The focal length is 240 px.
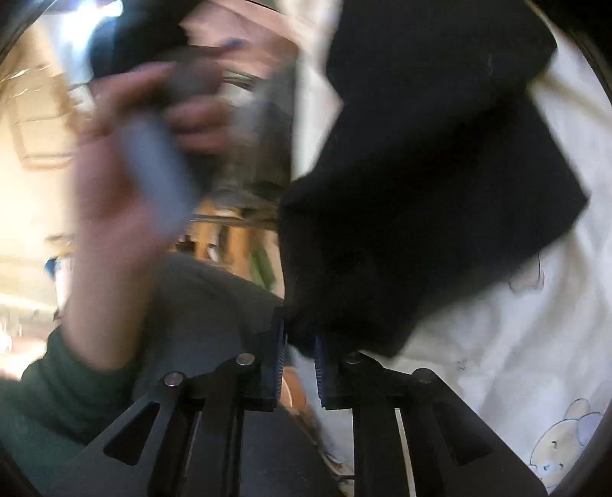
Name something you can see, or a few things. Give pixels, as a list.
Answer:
- quilt (535, 344)
- black pants (420, 191)
- green sleeve (57, 401)

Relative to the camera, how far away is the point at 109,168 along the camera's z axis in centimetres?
7.8

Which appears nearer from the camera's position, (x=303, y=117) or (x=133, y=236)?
(x=133, y=236)

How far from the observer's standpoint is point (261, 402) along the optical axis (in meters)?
0.064

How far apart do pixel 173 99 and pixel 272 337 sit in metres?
0.122

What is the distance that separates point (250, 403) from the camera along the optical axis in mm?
64

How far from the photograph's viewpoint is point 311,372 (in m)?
0.208

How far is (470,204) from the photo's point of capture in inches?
3.47

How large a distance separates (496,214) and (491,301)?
4.2 centimetres

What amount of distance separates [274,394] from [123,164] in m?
0.113

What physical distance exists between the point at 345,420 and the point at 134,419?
0.584ft

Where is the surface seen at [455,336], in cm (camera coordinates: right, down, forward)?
(8.5, 4.4, 10.0)

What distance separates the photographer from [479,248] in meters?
0.087

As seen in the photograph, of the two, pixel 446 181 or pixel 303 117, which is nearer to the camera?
pixel 446 181

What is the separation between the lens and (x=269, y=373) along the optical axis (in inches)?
2.89

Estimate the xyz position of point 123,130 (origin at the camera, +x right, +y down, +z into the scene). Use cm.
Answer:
(-8.1, -5.8, 7.7)

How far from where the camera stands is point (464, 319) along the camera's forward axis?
0.097 metres

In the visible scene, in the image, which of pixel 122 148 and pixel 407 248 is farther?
pixel 407 248
